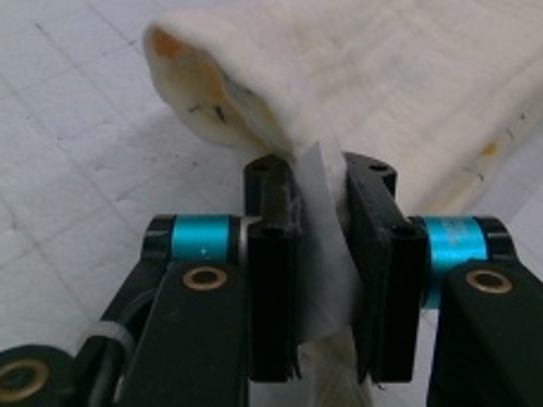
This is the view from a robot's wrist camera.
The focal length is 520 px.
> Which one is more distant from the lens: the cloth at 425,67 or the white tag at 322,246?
cloth
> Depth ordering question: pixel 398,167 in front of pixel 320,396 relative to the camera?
No.
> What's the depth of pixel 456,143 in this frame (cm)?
15.3
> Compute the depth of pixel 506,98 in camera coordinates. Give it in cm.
16.8
